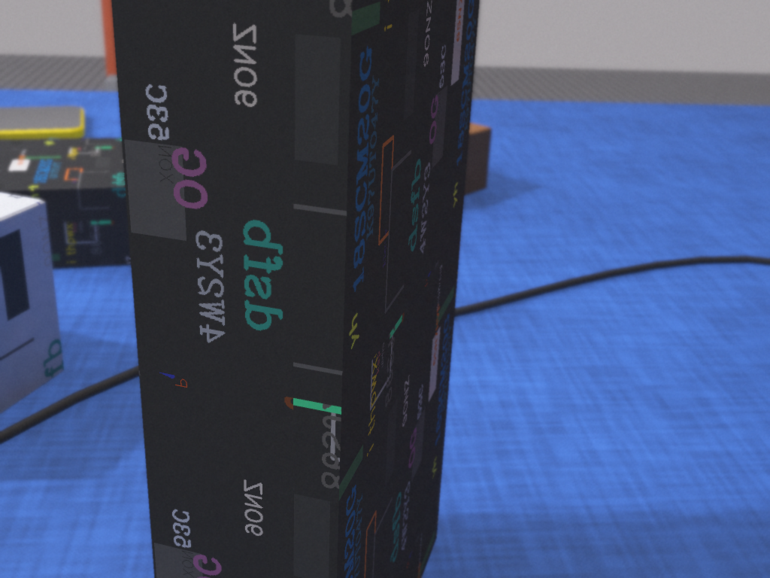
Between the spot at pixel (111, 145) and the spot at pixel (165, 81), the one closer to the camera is the spot at pixel (165, 81).
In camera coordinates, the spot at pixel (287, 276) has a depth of 13.8cm.
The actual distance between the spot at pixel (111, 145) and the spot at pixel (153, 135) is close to 36.8cm.
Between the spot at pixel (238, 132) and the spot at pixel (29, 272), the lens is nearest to the spot at pixel (238, 132).
